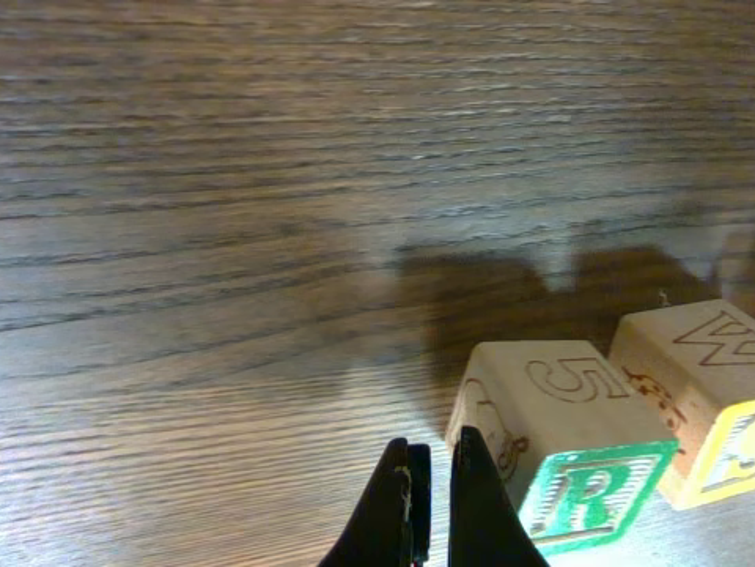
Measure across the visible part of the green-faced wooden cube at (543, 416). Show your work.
Real size ≈ 4.5 cm
Edges: (482, 344), (631, 521)
Apparent size = √((631 − 482)² + (521 − 344)²) = 231 px
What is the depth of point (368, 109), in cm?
7.6
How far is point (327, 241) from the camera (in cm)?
8.5
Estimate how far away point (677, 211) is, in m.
0.105
